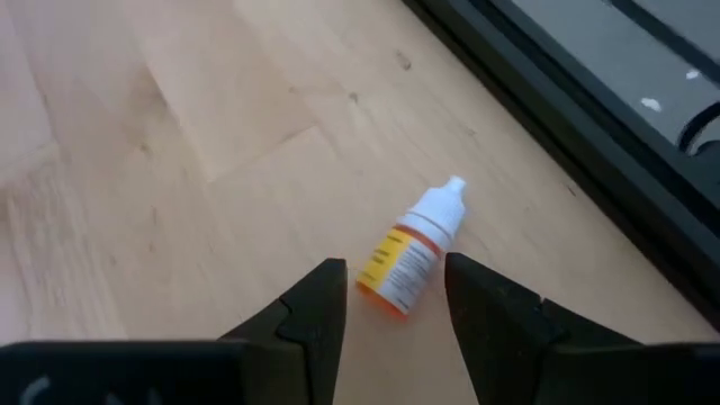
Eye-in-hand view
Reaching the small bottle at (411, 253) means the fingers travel 0.4 centimeters to the right, 0.4 centimeters up and 0.1 centimeters forward.
